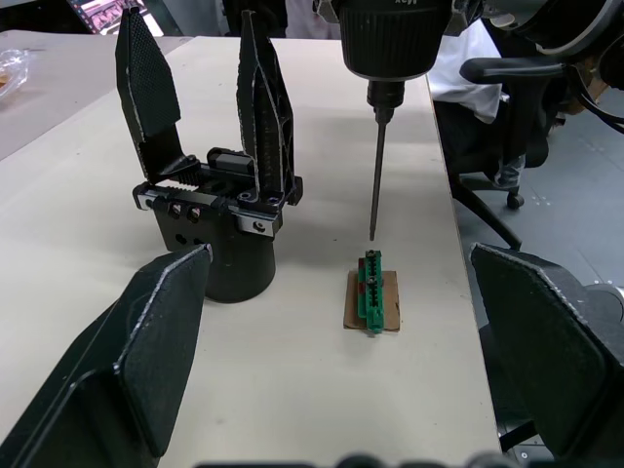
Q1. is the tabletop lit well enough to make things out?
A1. yes, the table is brightly lit and the things on it are easy to see.

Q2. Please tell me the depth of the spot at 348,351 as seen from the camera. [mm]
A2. 187

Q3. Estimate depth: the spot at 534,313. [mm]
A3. 74

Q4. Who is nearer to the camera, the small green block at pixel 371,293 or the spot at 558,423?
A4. spot at 558,423

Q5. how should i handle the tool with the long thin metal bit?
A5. hold it by the body, keep clear of the tip

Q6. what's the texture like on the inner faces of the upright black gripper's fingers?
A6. rough and finely textured

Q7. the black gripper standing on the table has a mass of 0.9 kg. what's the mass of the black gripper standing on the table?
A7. it has a mass of 0.9 kg.

